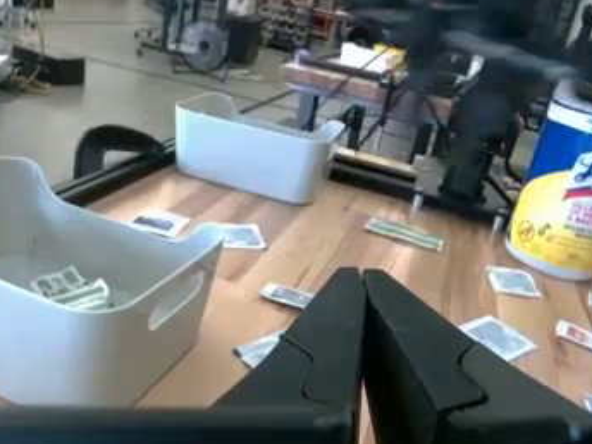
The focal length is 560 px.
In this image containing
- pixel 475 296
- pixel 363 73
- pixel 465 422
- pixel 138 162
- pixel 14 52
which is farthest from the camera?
pixel 14 52

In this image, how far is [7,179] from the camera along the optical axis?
0.424 metres

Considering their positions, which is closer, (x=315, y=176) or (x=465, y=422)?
(x=465, y=422)

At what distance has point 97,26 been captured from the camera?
4.815 meters

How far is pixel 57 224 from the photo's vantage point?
17.02 inches

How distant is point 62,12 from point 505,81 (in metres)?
5.245

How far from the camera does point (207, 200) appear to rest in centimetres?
63.1

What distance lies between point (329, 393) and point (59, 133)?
3.531 metres

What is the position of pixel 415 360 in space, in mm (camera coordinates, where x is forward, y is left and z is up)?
(70, -15, -17)

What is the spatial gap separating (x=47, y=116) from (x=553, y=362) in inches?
141.65

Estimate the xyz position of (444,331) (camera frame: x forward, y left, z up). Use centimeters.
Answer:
(7.8, -2.1, -1.5)

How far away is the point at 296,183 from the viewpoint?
2.172 feet

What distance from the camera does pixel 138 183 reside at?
2.094 ft

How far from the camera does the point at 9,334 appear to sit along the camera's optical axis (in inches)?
11.33

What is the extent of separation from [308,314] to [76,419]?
0.051 m

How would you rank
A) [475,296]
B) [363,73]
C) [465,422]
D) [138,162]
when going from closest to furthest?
[465,422]
[475,296]
[138,162]
[363,73]

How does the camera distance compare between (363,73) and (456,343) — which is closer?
(456,343)

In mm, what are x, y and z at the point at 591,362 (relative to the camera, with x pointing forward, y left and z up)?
(456, -246, -117)

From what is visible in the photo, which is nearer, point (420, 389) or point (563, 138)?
point (420, 389)

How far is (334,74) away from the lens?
1778 millimetres

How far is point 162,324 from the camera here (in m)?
0.322

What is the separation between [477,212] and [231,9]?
4173 mm

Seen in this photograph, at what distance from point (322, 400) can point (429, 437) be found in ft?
0.048
